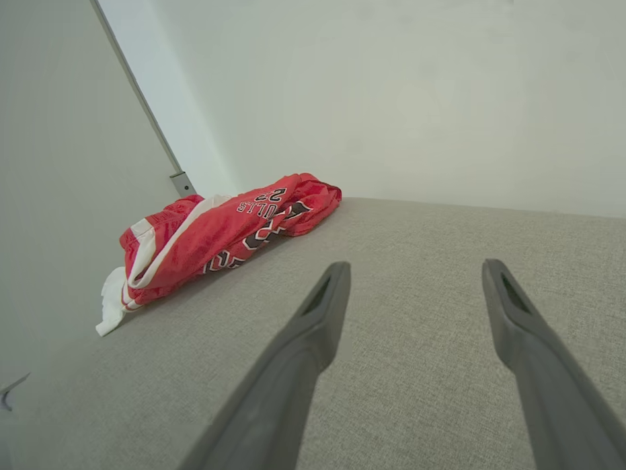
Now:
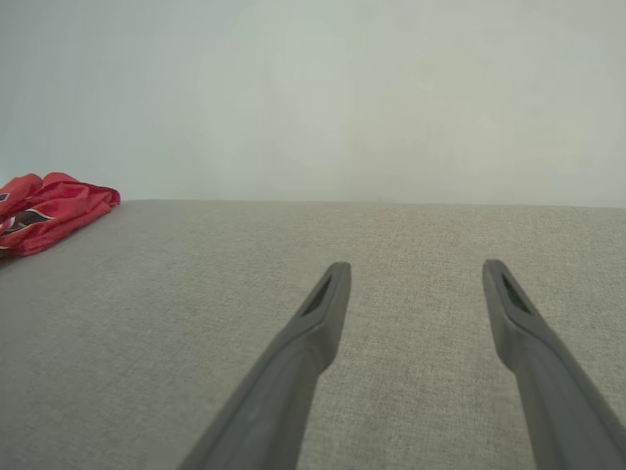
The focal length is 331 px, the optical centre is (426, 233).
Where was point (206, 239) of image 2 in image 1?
[439, 237]
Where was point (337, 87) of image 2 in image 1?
[531, 104]
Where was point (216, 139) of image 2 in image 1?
[408, 149]
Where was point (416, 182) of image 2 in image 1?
[597, 196]
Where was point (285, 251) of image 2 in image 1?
[518, 254]
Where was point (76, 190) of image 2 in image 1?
[319, 188]
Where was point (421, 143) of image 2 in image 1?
[611, 158]
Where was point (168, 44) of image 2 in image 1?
[382, 69]
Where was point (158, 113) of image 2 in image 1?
[363, 126]
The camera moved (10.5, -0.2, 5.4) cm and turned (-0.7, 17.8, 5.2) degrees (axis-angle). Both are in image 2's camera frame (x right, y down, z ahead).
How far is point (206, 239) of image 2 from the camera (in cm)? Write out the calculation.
Match in image 1: (439, 237)
Lens distortion: small
Without the rotation = (439, 237) rotated by (0.7, -17.8, -5.2) degrees = (334, 237)
Shift in x = 334 - 206 = 128 px
Pixels from centre = 334 - 426 = -92 px
Depth = (focal length × move right - pixels from centre × move ahead) / shift = (331 × 10.5 - (-92) × 5.4) / 128 = (3475.5 - (-496.8)) / 128 = 3972.3 / 128 = 31.0 cm
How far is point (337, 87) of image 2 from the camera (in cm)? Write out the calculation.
Match in image 1: (531, 104)
Lens distortion: small
Without the rotation = (531, 104) rotated by (0.7, -17.8, -5.2) degrees = (414, 101)
Shift in x = 414 - 337 = 77 px
Pixels from centre = 414 - 426 = -12 px
Depth = (focal length × move right - pixels from centre × move ahead) / shift = (331 × 10.5 - (-12) × 5.4) / 77 = (3475.5 - (-64.8)) / 77 = 3540.3 / 77 = 46.0 cm
